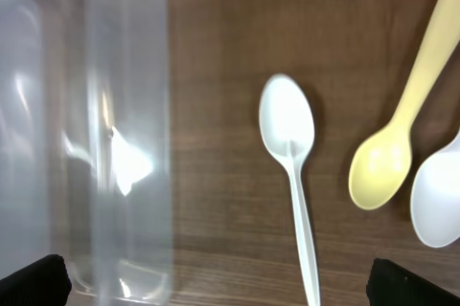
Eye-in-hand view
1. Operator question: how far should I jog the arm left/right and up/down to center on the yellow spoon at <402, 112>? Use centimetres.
Right 11.5cm, then up 1.7cm.
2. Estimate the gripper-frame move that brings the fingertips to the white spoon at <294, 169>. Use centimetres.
Right 5.3cm, then down 2.7cm, then forward 12.4cm.
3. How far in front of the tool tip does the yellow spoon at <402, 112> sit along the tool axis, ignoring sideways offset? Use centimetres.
11.7cm.
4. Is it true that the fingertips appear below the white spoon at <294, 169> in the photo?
Yes.
